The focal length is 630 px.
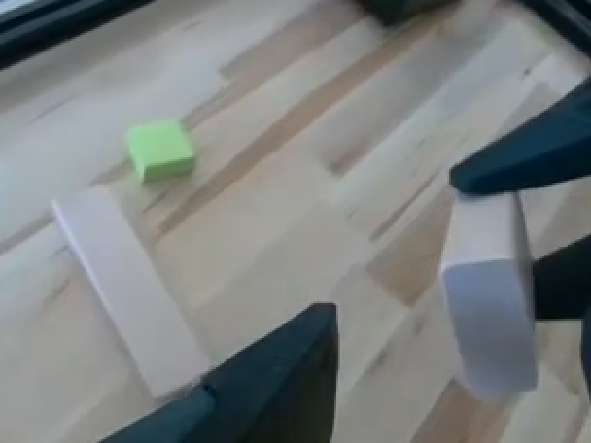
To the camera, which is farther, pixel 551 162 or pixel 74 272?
pixel 74 272

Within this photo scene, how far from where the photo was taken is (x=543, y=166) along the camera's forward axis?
0.14m

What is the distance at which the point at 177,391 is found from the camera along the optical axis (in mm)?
326

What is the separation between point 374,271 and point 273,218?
2.81 inches

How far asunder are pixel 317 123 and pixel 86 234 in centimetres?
17.5

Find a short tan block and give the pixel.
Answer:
(490, 309)

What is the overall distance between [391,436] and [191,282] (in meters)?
0.14

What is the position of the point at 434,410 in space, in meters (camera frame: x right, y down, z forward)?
(0.081, 0.111, 0.359)

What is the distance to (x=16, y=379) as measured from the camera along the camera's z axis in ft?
1.05

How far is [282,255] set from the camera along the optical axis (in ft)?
1.28

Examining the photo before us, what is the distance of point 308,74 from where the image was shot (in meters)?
0.48

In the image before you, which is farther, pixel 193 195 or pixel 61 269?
pixel 193 195

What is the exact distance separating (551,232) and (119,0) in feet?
1.14

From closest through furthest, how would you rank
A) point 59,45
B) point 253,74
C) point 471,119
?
point 59,45 → point 253,74 → point 471,119

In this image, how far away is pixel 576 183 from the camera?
496 millimetres

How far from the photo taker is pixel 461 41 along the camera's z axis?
0.55 metres

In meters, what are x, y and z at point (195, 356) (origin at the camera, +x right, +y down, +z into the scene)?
(-0.050, 0.070, 0.338)

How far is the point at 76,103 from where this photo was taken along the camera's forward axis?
0.41 metres
